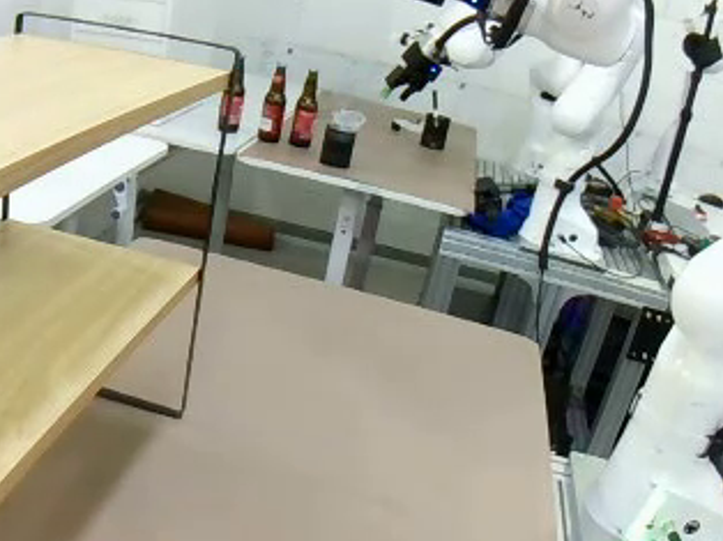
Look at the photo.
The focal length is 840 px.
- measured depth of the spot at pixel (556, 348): 272.0 cm
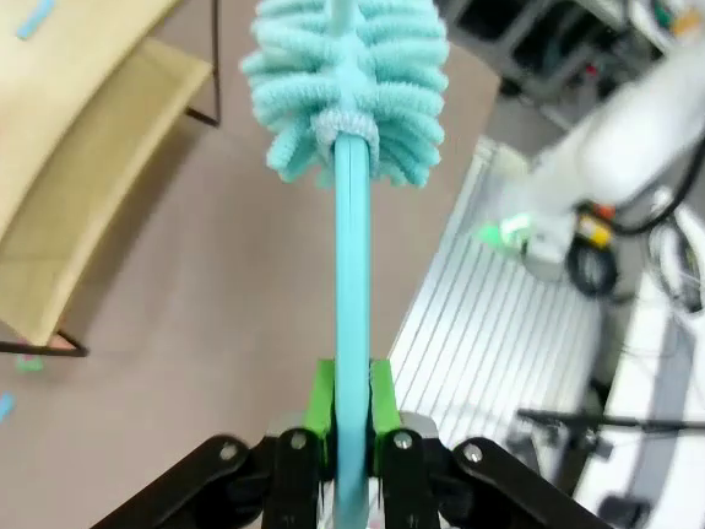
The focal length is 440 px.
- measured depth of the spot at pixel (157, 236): 60.7 cm
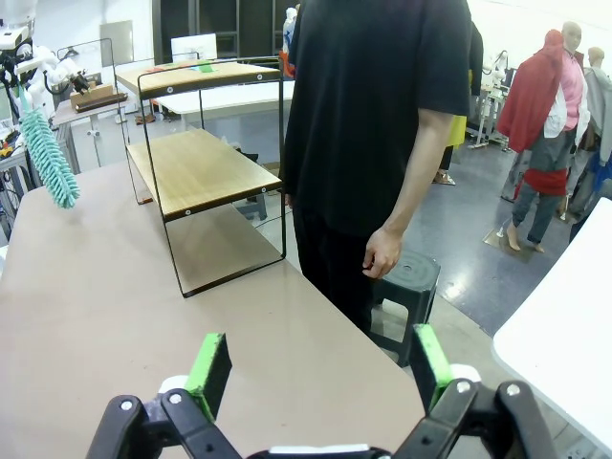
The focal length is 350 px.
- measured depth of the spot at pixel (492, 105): 407.7 cm
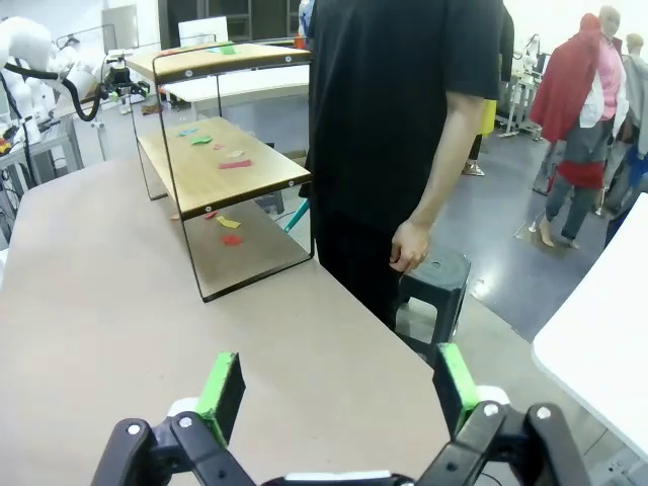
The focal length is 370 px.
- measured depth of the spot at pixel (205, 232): 70.0 cm
